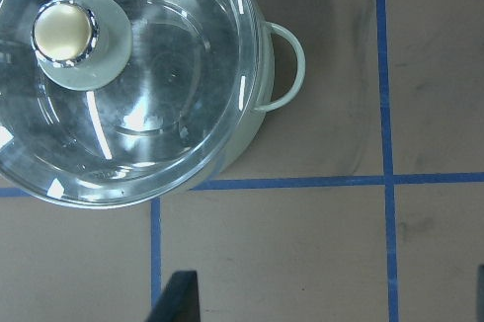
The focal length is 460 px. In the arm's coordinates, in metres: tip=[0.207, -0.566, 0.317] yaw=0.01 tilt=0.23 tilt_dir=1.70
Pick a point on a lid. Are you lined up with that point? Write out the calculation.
Lid: at (121, 41)
Going straight down, the gripper lands at: (322, 204)
Gap right in the image ≈ -0.139 m
Gap up in the image ≈ 0.127 m
Image right, in the arm's axes = (cos(yaw), sin(yaw)) = (cos(0.01), sin(0.01)) = (1.000, 0.010)
Image up, in the arm's axes = (-sin(yaw), cos(yaw)) = (-0.010, 1.000)
Move = gap right × image right + gap up × image up = -0.139 × (1.000, 0.010) + 0.127 × (-0.010, 1.000) = (-0.140, 0.126) m
Target = tip + move = (0.207, -0.566) + (-0.140, 0.126) = (0.067, -0.440) m
Length of the move = √((-0.140)² + 0.126²) = 0.188 m
Lined up (within 0.02 m)? 0.188 ≥ 0.02, so no
